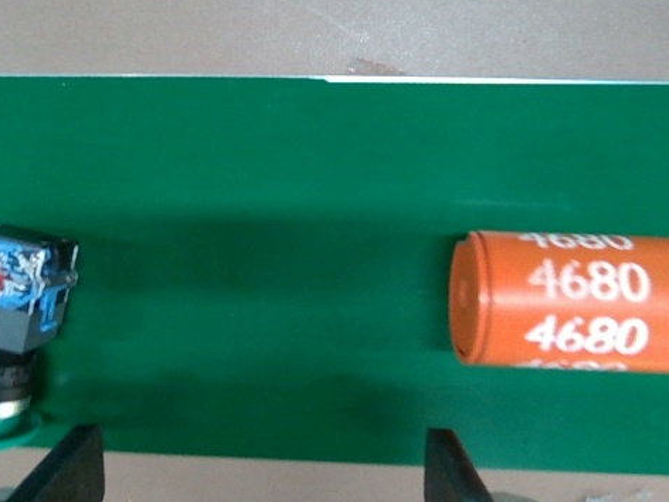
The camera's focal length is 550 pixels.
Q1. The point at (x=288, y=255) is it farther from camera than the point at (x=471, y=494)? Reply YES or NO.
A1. YES

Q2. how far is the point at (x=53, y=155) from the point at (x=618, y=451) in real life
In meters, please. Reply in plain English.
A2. The distance separating the point at (x=618, y=451) and the point at (x=53, y=155) is roughly 0.242 m.

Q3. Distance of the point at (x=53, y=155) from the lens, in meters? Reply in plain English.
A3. The point at (x=53, y=155) sits 0.195 m from the camera.

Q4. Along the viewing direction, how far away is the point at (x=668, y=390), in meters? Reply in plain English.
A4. From the lens, the point at (x=668, y=390) is about 0.213 m away.

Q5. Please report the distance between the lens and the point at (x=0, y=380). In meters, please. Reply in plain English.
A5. The estimated depth of the point at (x=0, y=380) from the camera is 0.189 m.

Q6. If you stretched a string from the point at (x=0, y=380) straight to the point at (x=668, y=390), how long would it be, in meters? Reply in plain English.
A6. Measured point to point, the point at (x=0, y=380) and the point at (x=668, y=390) are 0.246 m apart.

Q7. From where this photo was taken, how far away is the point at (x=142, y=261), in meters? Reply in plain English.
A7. The distance from the camera to the point at (x=142, y=261) is 0.203 m.

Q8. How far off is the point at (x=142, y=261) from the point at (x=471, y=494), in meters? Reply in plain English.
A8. In the real scene, the point at (x=471, y=494) and the point at (x=142, y=261) are separated by 0.141 m, point to point.

